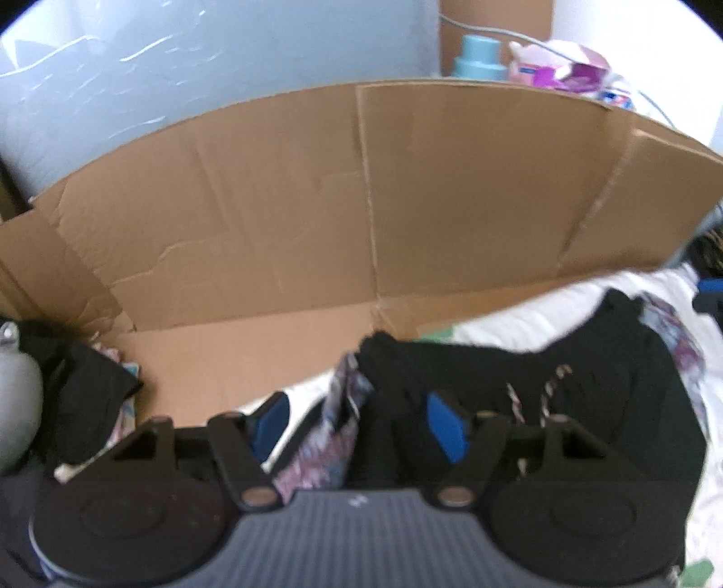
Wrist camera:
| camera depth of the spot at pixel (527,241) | 282 mm |
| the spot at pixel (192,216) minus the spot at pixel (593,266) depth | -56 mm |
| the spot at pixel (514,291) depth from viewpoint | 335 mm |
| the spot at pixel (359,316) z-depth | 351 mm |
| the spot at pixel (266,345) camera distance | 343 mm |
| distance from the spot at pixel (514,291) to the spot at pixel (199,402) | 349 mm |
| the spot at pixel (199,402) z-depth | 308 mm |
